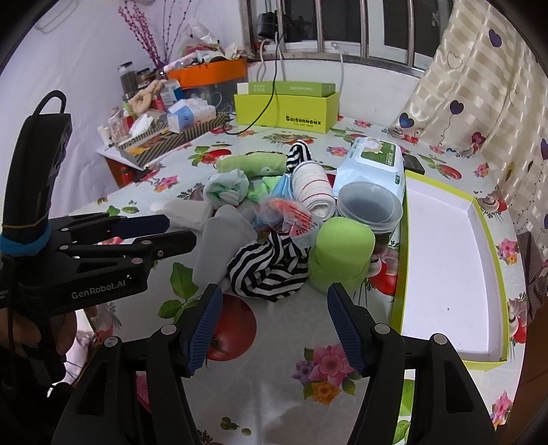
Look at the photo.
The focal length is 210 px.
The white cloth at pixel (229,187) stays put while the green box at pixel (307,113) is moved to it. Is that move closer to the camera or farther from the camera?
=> Closer.
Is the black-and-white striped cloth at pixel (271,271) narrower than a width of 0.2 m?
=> Yes.
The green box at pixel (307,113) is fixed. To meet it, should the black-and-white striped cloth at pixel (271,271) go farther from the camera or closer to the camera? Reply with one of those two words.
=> Farther.
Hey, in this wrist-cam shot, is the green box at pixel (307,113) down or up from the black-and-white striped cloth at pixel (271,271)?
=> Up.
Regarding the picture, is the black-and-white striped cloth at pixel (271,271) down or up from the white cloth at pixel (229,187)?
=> Down.
